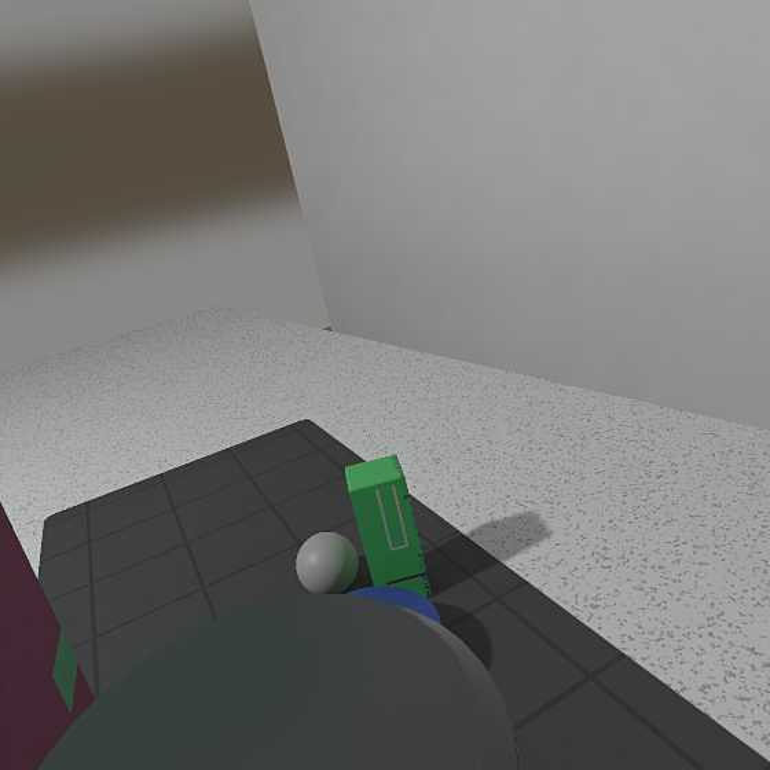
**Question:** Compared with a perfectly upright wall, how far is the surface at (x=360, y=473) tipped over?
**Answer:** Around 90°

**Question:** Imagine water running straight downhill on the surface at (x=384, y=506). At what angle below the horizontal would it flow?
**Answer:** Around 90°

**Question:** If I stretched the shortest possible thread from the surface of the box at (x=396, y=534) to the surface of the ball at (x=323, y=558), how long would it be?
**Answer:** Around 0.5 cm

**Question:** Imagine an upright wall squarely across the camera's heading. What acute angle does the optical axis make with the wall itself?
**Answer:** Around 71°

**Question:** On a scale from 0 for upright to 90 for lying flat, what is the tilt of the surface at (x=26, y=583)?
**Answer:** Around 0°

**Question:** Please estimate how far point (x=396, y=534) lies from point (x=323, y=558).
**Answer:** Around 3.9 cm

